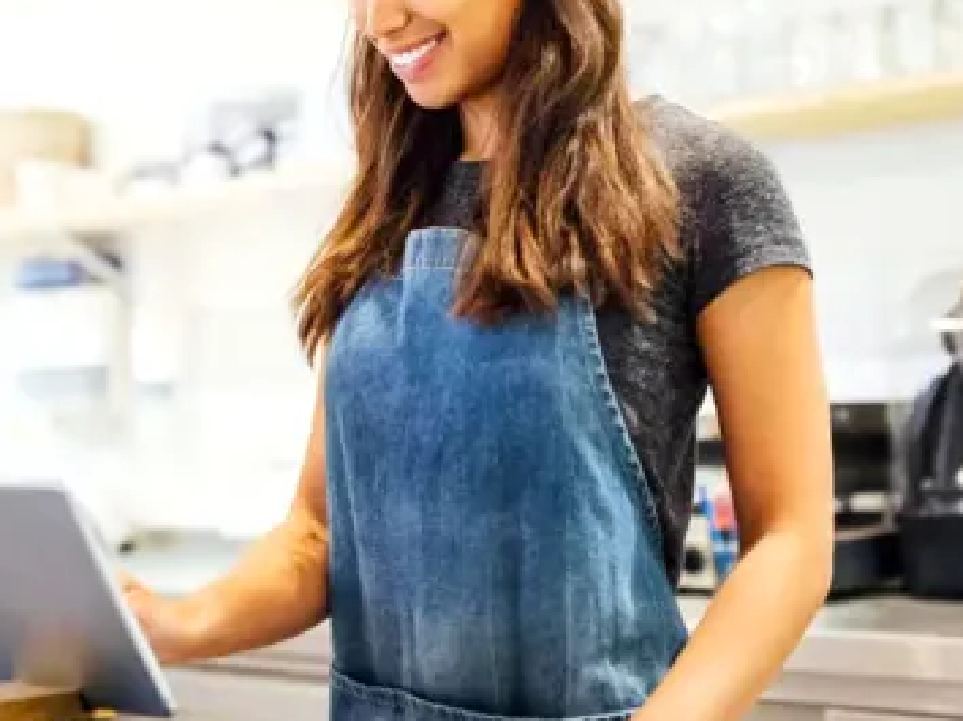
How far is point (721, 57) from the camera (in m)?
2.963
